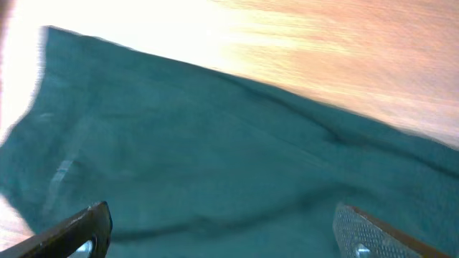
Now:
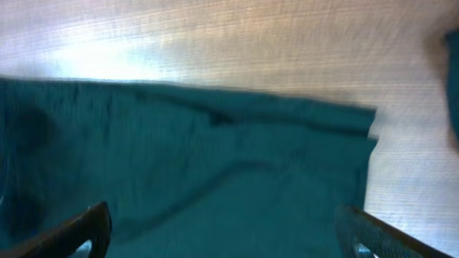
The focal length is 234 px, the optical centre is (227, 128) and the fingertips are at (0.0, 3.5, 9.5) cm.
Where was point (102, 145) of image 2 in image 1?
[193, 132]
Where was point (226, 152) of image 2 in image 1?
[329, 171]
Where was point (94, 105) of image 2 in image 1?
[196, 90]
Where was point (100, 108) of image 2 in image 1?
[202, 95]
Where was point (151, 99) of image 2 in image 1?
[265, 100]
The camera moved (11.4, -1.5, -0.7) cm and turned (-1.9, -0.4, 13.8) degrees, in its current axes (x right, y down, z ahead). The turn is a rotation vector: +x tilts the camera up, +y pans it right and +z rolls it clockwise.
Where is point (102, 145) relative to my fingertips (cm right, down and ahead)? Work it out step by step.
Same point in image 1: (193, 132)
Lens distortion: small
Without the rotation = (193, 132) rotated by (1.9, 0.4, -13.8) degrees = (196, 132)
Shift in x = 196 − 102 = 94 px
Pixels from centre = 196 − 227 = -31 px
Depth = (focal length × move right − pixels from centre × move ahead) / shift = (234 × 11.4 − (-31) × (-0.7)) / 94 = (2667.6 − 21.7) / 94 = 2645.9 / 94 = 28.1 cm
Right of the camera = (x − centre x) × depth / focal length = (102 − 227) × 28.1 / 234 = -15.0 cm
Down from the camera = (y − centre y) × depth / focal length = (145 − 128) × 28.1 / 234 = 2.0 cm
Offset = (right, down, depth) − fingertips = (-15.0, 2.0, 28.1) − (0.0, 3.5, 9.5) = (-15.0, -1.5, 18.6) cm
Between the fingers? no
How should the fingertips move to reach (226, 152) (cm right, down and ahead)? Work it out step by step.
Same point in image 1: (329, 171)
Lens distortion: small
Without the rotation = (329, 171) rotated by (1.9, 0.4, -13.8) degrees = (337, 138)
Shift in x = 337 − 226 = 111 px
Pixels from centre = 337 − 227 = 110 px
Depth = (focal length × move right − pixels from centre × move ahead) / shift = (234 × 11.4 − 110 × (-0.7)) / 111 = (2667.6 − (-77)) / 111 = 2744.6 / 111 = 24.7 cm
Right of the camera = (x − centre x) × depth / focal length = (226 − 227) × 24.7 / 234 = -0.1 cm
Down from the camera = (y − centre y) × depth / focal length = (152 − 128) × 24.7 / 234 = 2.5 cm
Offset = (right, down, depth) − fingertips = (-0.1, 2.5, 24.7) − (0.0, 3.5, 9.5) = (-0.1, -1.0, 15.2) cm
Between the fingers? no
